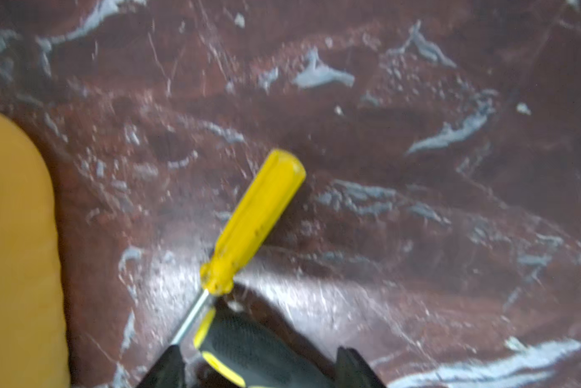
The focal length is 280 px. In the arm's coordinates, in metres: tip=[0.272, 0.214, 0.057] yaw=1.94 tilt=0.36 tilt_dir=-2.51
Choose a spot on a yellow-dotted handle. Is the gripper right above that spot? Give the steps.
Yellow-dotted handle: at (281, 175)
Where the gripper would land: (270, 297)
Error right in the picture ≈ 0.005 m
Error up in the picture ≈ 0.057 m
Picture right, in the arm's axes = (cos(yaw), sin(yaw)) = (cos(1.94), sin(1.94)) = (-0.361, 0.933)
Picture up, in the arm's axes = (-sin(yaw), cos(yaw)) = (-0.933, -0.361)
Move = error right * picture right + error up * picture up = 0.005 * (-0.361, 0.933) + 0.057 * (-0.933, -0.361) = (-0.055, -0.016) m
New position = tip + move = (0.272, 0.214) + (-0.055, -0.016) = (0.217, 0.198) m
Distance to move = sqrt((-0.055)^2 + (-0.016)^2) = 0.057 m
Lined up (within 0.02 m)? 0.057 >= 0.02, so no
